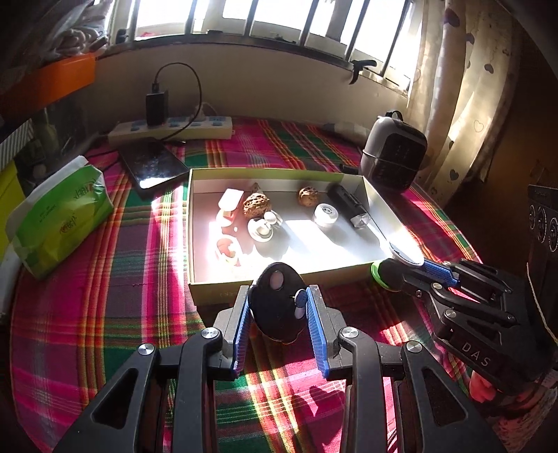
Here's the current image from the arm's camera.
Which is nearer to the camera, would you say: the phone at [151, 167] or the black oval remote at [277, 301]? The black oval remote.
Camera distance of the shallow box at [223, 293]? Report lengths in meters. Roughly 0.150 m.
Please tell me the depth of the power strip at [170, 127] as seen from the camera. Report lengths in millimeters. Roughly 326 mm.
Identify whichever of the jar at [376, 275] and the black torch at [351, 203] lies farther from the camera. The black torch.
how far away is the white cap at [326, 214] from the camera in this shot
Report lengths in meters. Roughly 0.241 m.
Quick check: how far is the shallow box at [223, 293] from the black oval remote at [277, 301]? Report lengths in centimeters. Roughly 5.7 cm.
